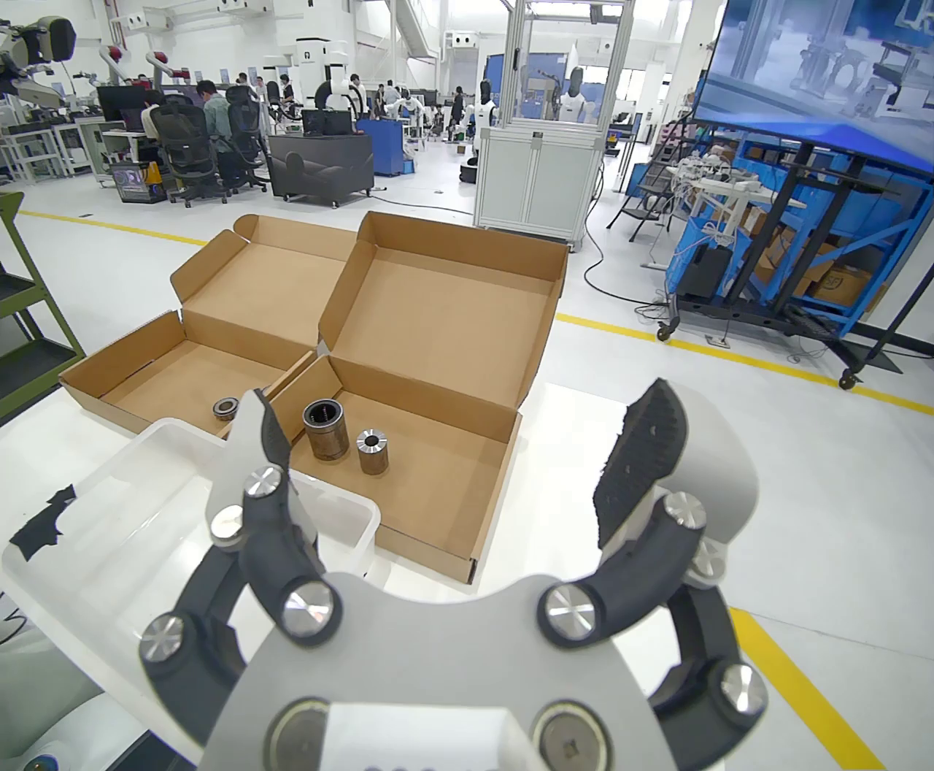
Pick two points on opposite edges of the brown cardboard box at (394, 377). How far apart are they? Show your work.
Real span ≈ 30.5 cm
Edges: (327, 357), (519, 415)
Span in the image = √((519 - 327)² + (415 - 357)²) = 201 px
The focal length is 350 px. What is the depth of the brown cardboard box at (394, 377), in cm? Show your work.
Distance from the camera = focal length · real span / span in the image = 350 · 30.5 / 201 = 53.1 cm
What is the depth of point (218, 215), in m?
2.61
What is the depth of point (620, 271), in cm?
207.7
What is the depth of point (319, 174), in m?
2.62
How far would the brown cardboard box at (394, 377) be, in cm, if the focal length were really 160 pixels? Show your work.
Distance from the camera = focal length · real span / span in the image = 160 · 30.5 / 201 = 24.3 cm
